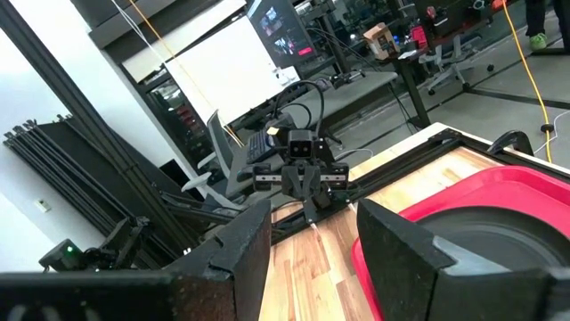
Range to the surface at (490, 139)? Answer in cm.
around 208.5cm

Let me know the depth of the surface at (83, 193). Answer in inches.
around 99.5in

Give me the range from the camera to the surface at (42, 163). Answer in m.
around 2.438m

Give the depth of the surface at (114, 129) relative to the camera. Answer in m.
around 3.260m

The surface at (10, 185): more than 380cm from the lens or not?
no

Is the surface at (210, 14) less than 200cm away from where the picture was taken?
no

